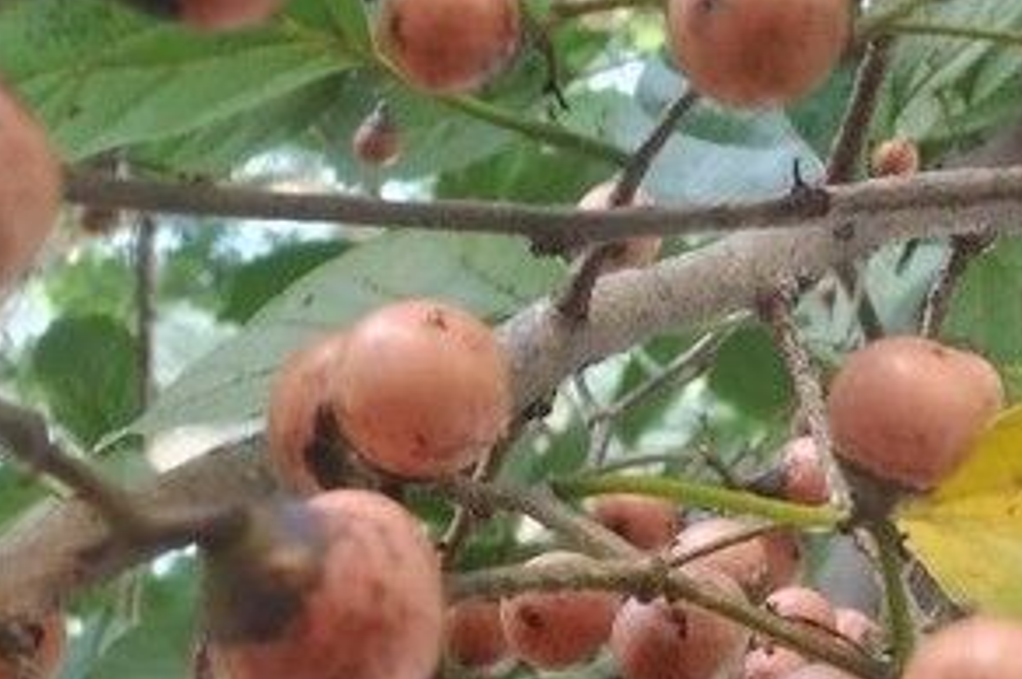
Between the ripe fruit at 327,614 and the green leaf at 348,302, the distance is 11 centimeters.
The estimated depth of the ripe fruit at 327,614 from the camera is 23 centimeters.
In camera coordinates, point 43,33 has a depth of 29 centimeters.
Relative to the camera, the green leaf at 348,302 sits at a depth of 33 centimeters.
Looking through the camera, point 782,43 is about 28 centimeters away.
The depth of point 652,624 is 30 centimeters.
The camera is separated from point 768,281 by 30 centimeters.
